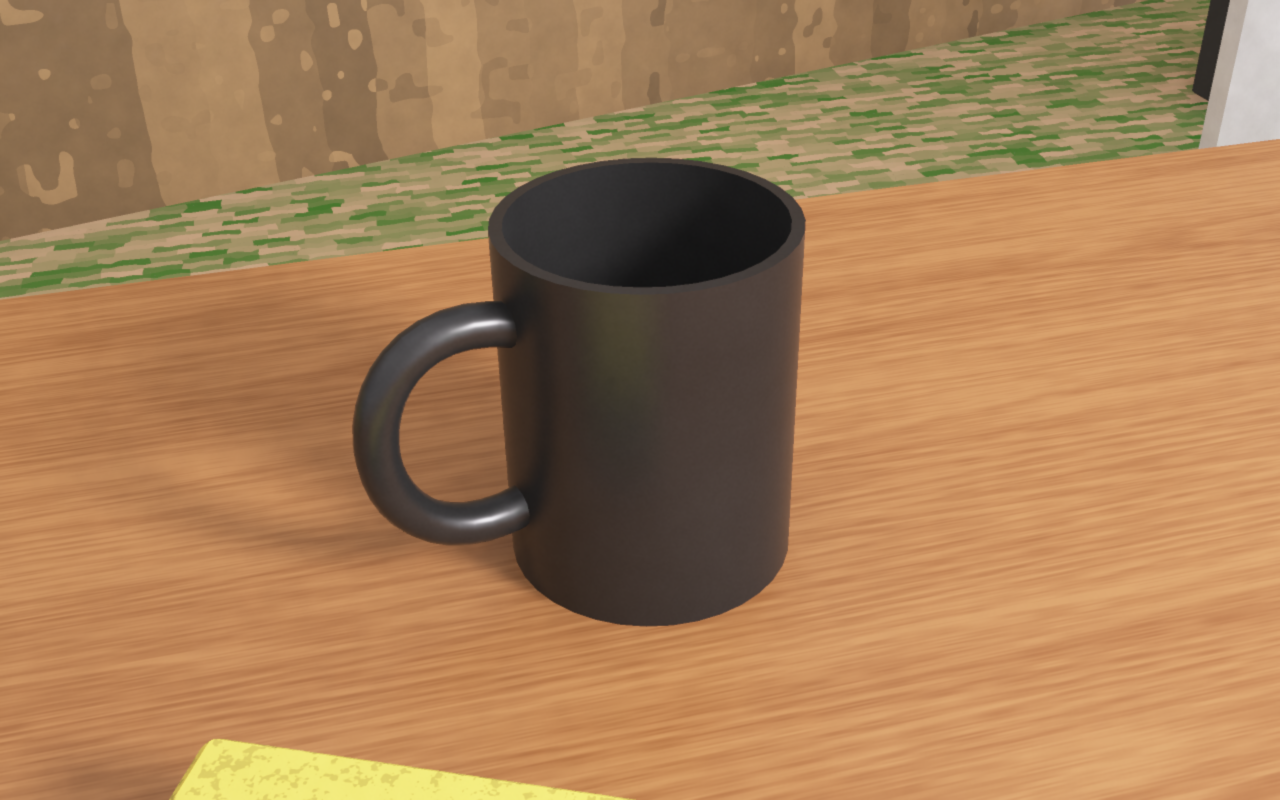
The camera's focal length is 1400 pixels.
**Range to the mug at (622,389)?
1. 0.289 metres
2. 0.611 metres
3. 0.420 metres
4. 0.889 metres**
1

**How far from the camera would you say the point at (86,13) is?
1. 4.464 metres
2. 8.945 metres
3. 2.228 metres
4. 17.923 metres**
3

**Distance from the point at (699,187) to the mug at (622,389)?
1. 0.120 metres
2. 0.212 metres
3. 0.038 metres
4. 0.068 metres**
4

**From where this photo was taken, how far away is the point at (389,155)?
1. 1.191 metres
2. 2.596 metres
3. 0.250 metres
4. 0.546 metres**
2

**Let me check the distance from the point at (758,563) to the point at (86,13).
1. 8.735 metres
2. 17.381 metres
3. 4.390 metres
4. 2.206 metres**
4

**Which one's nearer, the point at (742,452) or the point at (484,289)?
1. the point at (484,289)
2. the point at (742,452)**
2

